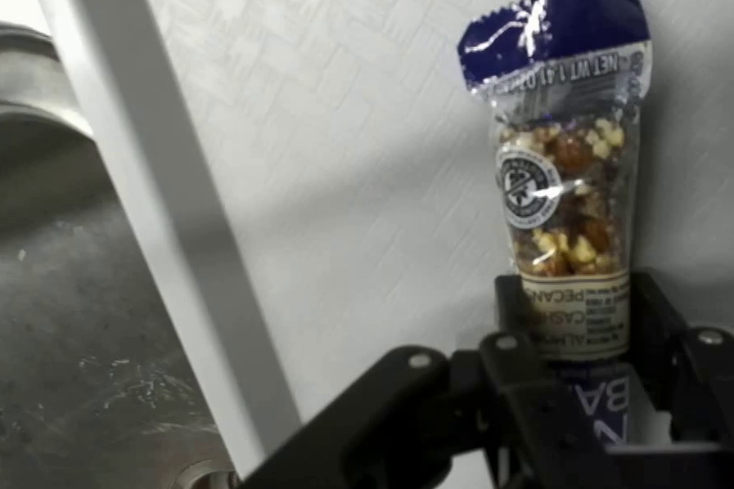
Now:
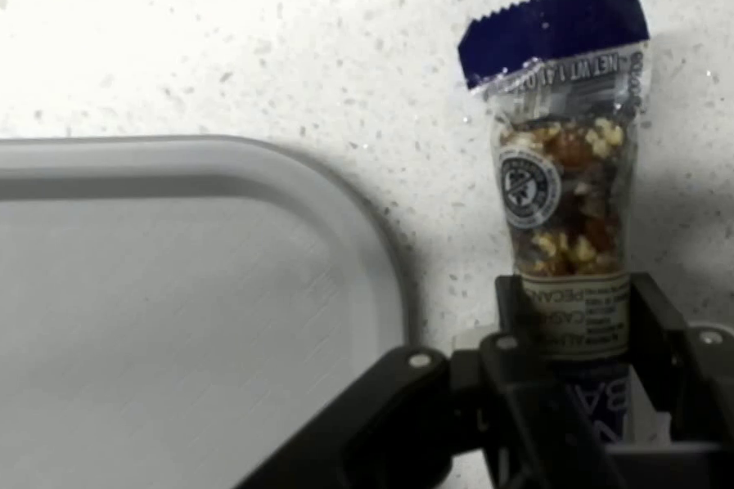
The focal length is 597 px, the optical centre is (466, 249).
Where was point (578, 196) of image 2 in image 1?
moved
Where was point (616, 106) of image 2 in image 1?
moved
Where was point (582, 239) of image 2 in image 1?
moved
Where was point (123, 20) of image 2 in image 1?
out of view
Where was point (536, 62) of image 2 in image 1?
moved
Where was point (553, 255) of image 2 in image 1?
moved
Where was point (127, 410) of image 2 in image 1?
out of view
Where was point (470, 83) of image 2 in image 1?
moved
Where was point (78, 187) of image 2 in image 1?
out of view
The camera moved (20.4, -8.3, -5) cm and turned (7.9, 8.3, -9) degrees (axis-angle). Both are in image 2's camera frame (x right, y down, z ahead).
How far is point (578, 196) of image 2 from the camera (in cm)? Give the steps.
Match in image 1: it moved, so can't triangulate
Depth ≈ 14.2 cm
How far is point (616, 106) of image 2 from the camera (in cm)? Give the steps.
Match in image 1: it moved, so can't triangulate
Depth ≈ 13.8 cm
